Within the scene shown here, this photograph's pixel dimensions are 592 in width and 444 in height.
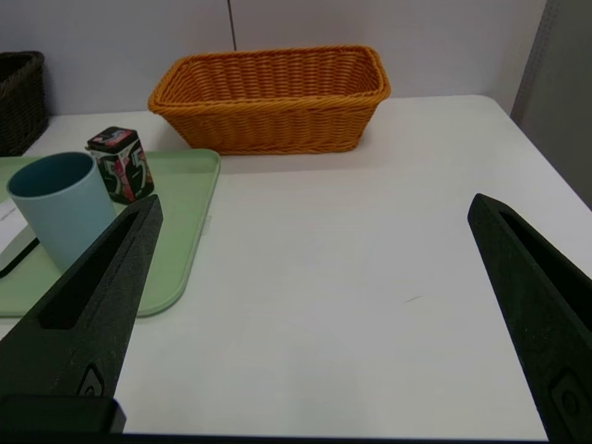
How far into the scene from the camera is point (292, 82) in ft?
2.010

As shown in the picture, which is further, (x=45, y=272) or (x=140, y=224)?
(x=45, y=272)

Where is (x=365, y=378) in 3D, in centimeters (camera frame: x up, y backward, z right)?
(-11.3, -28.9, 5.0)

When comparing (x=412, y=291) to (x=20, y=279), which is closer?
(x=412, y=291)

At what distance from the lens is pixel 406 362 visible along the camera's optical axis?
29.8 cm

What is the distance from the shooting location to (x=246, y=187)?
480mm

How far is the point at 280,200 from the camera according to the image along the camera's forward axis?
459 mm

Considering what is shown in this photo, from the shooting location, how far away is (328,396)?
11.02 inches

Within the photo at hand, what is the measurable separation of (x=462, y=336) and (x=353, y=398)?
10.1 cm

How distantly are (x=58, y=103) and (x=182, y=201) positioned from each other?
0.392 meters

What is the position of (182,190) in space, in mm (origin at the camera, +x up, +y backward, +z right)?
(38, -479, -138)

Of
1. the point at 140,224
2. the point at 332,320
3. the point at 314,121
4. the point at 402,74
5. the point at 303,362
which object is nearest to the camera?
the point at 140,224

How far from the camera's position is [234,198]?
0.465m

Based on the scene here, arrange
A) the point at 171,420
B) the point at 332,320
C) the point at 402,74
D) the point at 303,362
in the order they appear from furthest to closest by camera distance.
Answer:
the point at 402,74, the point at 332,320, the point at 303,362, the point at 171,420

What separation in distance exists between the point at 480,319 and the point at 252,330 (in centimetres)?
18.3

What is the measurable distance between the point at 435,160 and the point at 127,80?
1.622 feet

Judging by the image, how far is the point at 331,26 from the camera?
1.922 ft

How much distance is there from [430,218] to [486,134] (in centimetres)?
20.9

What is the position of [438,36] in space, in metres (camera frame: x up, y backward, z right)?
(0.271, -0.593, 0.207)

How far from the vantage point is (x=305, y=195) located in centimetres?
46.3

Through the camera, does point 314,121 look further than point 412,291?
Yes

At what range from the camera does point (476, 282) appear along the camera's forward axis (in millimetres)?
353

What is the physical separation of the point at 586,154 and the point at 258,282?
677 millimetres
